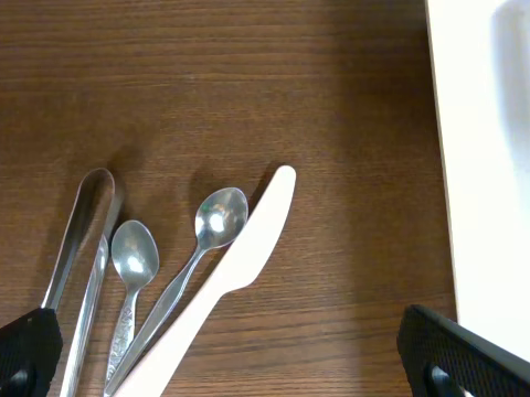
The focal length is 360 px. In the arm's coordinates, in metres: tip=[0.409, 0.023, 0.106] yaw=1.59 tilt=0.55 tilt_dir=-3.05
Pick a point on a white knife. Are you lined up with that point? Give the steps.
White knife: pixel (239, 268)
Where the gripper would land: (238, 276)
Error right in the picture ~ 0.000 m
Error up in the picture ~ 0.004 m
Picture right, in the arm's axes = (cos(yaw), sin(yaw)) = (cos(1.59), sin(1.59)) = (-0.019, 1.000)
Picture up, in the arm's axes = (-sin(yaw), cos(yaw)) = (-1.000, -0.019)
Move = error right * picture right + error up * picture up = 0.000 * (-0.019, 1.000) + 0.004 * (-1.000, -0.019) = (-0.004, 0.000) m
New position = tip + move = (0.409, 0.023) + (-0.004, 0.000) = (0.405, 0.023) m
Length of the move = sqrt((-0.004)**2 + 0.000**2) = 0.004 m
Lined up (within 0.02 m)? 0.004 < 0.02, so yes
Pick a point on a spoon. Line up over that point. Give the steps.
Spoon: pixel (222, 213)
Where the gripper would land: (238, 276)
Error right in the picture ~ -0.008 m
Error up in the picture ~ 0.035 m
Picture right, in the arm's axes = (cos(yaw), sin(yaw)) = (cos(1.59), sin(1.59)) = (-0.019, 1.000)
Picture up, in the arm's axes = (-sin(yaw), cos(yaw)) = (-1.000, -0.019)
Move = error right * picture right + error up * picture up = -0.008 * (-0.019, 1.000) + 0.035 * (-1.000, -0.019) = (-0.035, -0.009) m
New position = tip + move = (0.409, 0.023) + (-0.035, -0.009) = (0.374, 0.014) m
Length of the move = sqrt((-0.035)**2 + (-0.009)**2) = 0.036 m
Lined up to begin with (within 0.02 m)? 0.036 >= 0.02, so no
